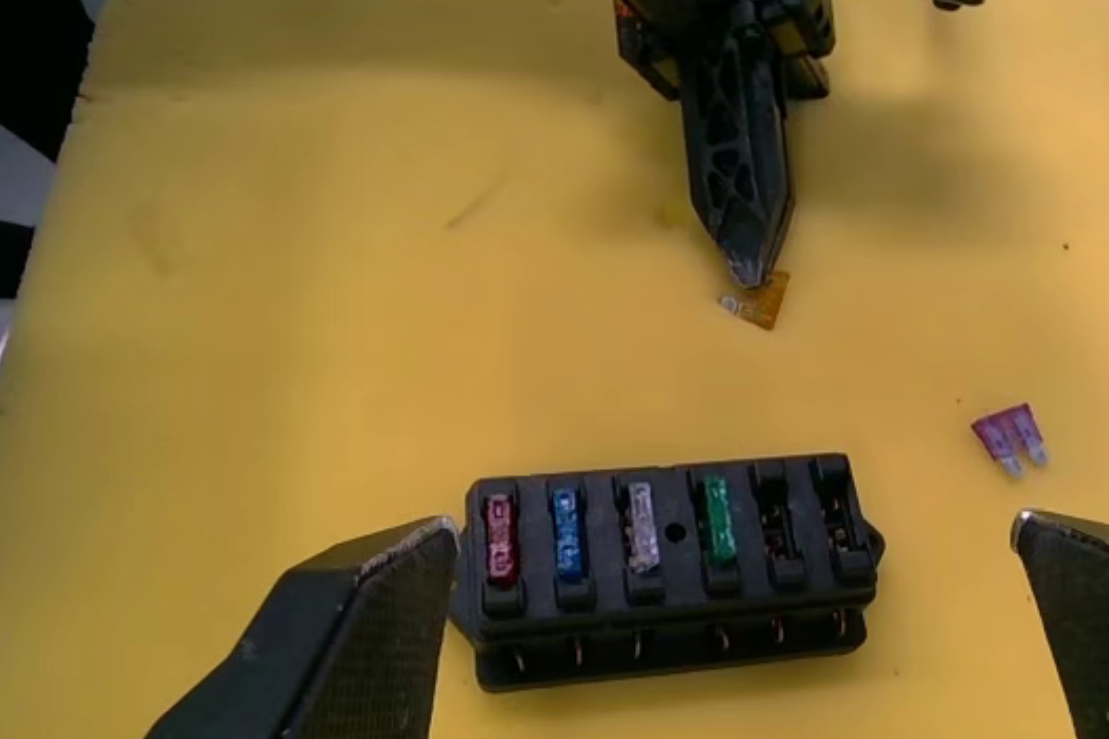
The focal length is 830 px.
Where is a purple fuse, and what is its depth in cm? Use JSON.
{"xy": [1013, 436], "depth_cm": 23.5}
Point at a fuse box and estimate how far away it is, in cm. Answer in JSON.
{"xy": [666, 567], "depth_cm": 18.0}
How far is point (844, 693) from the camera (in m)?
0.199
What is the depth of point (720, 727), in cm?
19.3
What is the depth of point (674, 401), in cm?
23.0
